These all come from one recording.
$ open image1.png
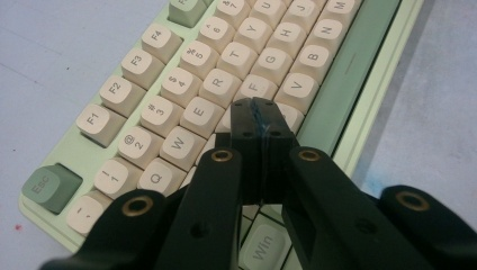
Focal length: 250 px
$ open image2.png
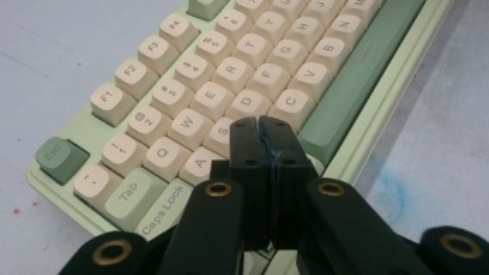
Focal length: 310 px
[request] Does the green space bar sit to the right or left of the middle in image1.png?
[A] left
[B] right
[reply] B
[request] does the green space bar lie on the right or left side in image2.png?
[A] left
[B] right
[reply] B
